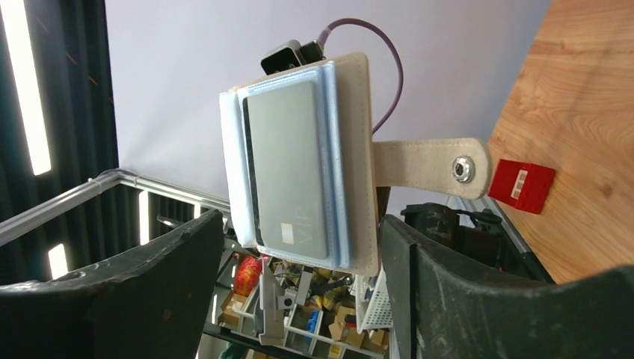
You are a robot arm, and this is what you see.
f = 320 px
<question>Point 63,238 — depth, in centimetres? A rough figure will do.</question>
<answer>I'd say 239 centimetres.</answer>
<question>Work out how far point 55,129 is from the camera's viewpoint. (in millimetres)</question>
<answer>I'd estimate 2071 millimetres.</answer>
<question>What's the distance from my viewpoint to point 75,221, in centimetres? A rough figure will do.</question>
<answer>Approximately 247 centimetres.</answer>
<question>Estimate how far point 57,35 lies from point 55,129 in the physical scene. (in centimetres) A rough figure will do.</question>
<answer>roughly 58 centimetres</answer>
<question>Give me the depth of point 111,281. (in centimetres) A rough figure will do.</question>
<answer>Somewhere near 7 centimetres.</answer>
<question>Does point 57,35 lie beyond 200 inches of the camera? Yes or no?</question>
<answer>no</answer>
